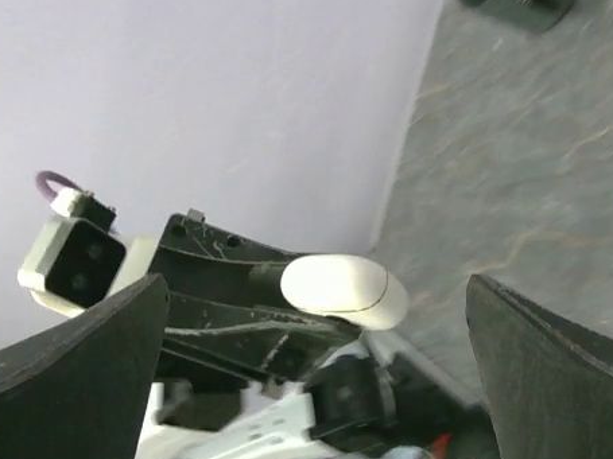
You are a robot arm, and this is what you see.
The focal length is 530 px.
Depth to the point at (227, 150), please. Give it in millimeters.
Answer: The camera is 753 millimeters from the point at (227, 150).
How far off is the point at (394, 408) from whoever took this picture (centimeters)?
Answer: It's about 52.3 centimeters away.
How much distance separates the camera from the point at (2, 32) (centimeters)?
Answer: Around 63.0 centimeters.
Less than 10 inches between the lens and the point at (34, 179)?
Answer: No.
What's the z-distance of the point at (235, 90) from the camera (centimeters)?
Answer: Close to 73.7 centimeters.
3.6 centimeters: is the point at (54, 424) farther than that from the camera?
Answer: Yes.
